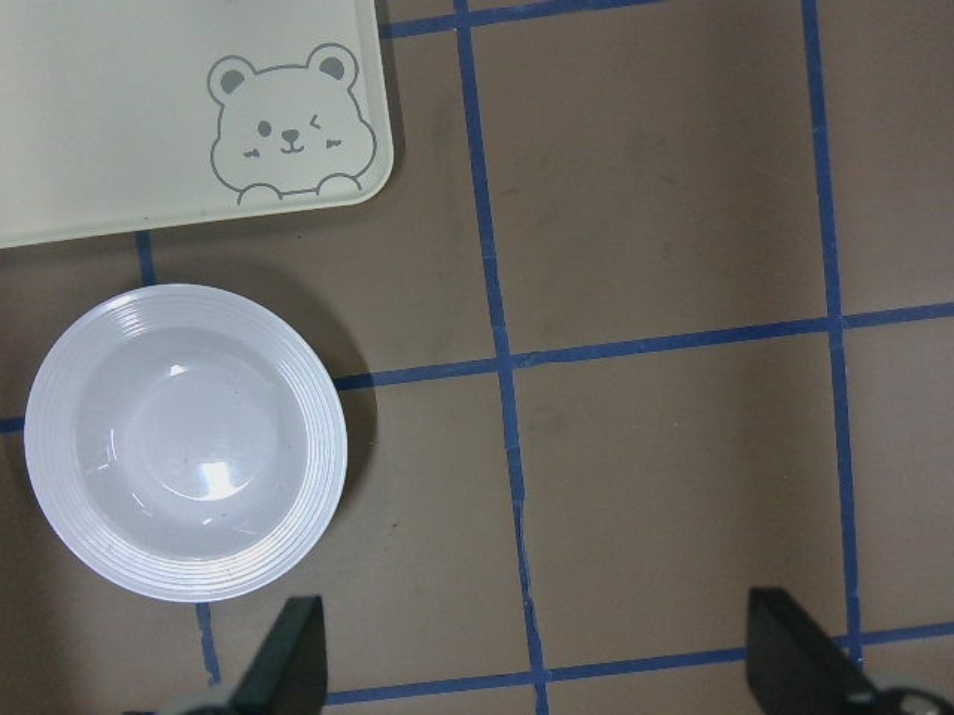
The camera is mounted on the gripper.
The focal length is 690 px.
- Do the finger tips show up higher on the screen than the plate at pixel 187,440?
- No.
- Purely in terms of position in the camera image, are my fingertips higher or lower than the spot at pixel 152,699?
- The fingertips are higher in the camera image.
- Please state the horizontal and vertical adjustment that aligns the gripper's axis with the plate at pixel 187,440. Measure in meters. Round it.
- It's 0.22 meters left and 0.04 meters down in the gripper's frame.
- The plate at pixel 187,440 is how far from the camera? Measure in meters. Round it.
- Maybe 0.50 meters.
